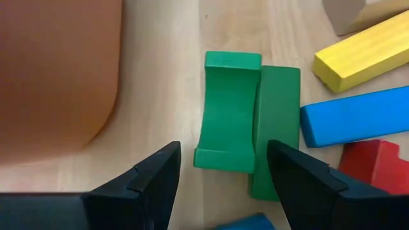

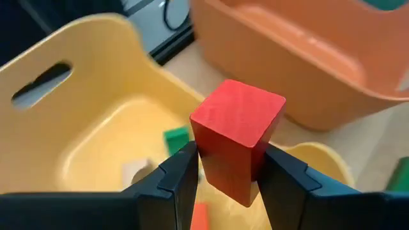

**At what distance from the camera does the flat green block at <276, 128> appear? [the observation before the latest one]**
Roughly 11.2cm from the viewpoint.

